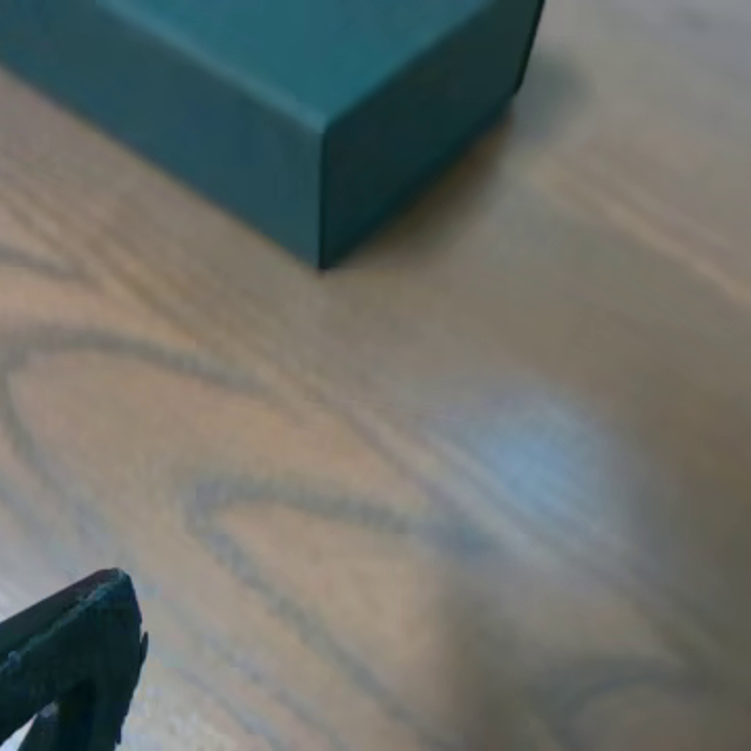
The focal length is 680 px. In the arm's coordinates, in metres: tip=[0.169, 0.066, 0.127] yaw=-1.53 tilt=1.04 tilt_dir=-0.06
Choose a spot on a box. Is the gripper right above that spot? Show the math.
Box: at (303, 103)
Spot straight below the gripper: (379, 738)
Gap right in the picture ≈ -0.046 m
Gap up in the picture ≈ 0.188 m
Picture right, in the arm's axes = (cos(yaw), sin(yaw)) = (cos(-1.53), sin(-1.53)) = (0.041, -0.999)
Picture up, in the arm's axes = (-sin(yaw), cos(yaw)) = (0.999, 0.041)
Move = gap right × picture right + gap up × picture up = -0.046 × (0.041, -0.999) + 0.188 × (0.999, 0.041) = (0.186, 0.054) m
Goal = tip + move = (0.169, 0.066) + (0.186, 0.054) = (0.355, 0.120) m
Distance to move = √(0.186² + 0.054²) = 0.194 m
Lined up (within 0.02 m)? 0.194 ≥ 0.02, so no
